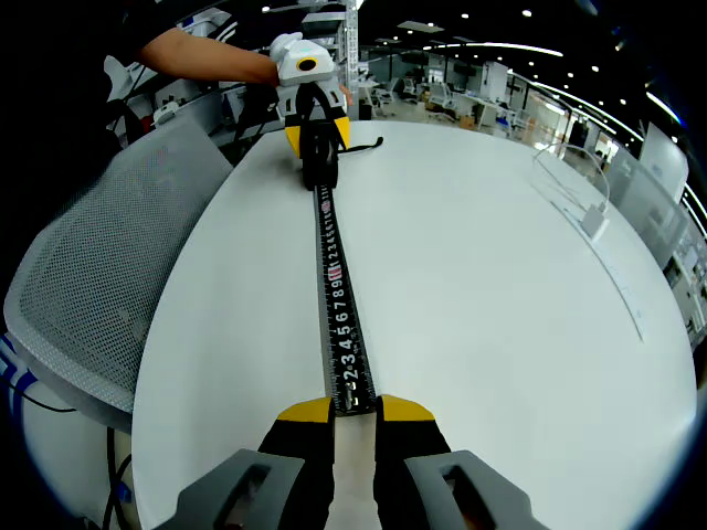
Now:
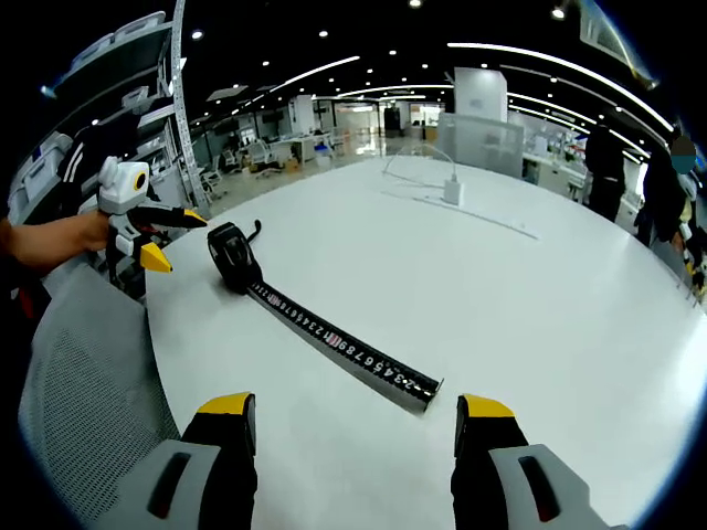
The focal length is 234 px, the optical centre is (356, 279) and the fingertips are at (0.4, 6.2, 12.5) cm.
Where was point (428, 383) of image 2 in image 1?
[367, 393]
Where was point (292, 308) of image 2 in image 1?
[331, 221]
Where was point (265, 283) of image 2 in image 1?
[332, 189]
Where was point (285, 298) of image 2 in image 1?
[333, 210]
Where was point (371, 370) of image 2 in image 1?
[333, 328]
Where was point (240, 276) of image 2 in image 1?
[313, 171]
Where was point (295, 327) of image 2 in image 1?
[319, 240]
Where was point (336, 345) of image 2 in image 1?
[332, 279]
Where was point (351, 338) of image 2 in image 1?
[348, 282]
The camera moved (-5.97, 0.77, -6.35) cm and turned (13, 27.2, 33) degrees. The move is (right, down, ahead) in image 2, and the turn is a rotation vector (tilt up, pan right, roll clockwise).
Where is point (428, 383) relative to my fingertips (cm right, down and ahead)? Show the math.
Match in image 1: (367, 393)
Lens distortion: small
Corrected for the turn = (367, 393) rotated by (-13, -27.2, -33) degrees = (341, 474)
Disparity in y = 474 − 383 = 91 px
Pixels from centre = 474 − 279 = 195 px
Depth = (focal length × move down − pixels from centre × move ahead) ÷ disparity = (234 × 0.77 − 195 × (-6.35)) ÷ 91 = (180.18 − (-1238.25)) ÷ 91 = 1418.43 ÷ 91 = 15.6 cm
Right of the camera ≈ 5.3 cm
Down from the camera ≈ 7.7 cm
From the fingertips = (right, down, depth) − fingertips = (5.3, 7.7, 15.6) − (0.4, 6.2, 12.5) = (4.9, 1.5, 3.1) cm
Between the fingers? no
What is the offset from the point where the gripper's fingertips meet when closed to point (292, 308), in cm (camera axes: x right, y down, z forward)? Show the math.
Match in image 1: (331, 221)
Lens distortion: small
Corrected for the turn = (331, 221) rotated by (-13, -27.2, -33) degrees = (192, 330)
Disparity in x = 192 − 292 = -100 px
Pixels from centre = 192 − 356 = -164 px
Depth = (focal length × move right − pixels from centre × move ahead) ÷ disparity = (234 × (-5.97) − (-164) × (-6.35)) ÷ (-100) = (-1396.98 − 1041.4) ÷ (-100) = -2438.38 ÷ (-100) = 24.4 cm
Right of the camera ≈ -7.0 cm
Down from the camera ≈ 3.1 cm
From the fingertips = (right, down, depth) − fingertips = (-7.0, 3.1, 24.4) − (0.4, 6.2, 12.5) = (-7.4, -3.1, 11.9) cm
Between the fingers? no
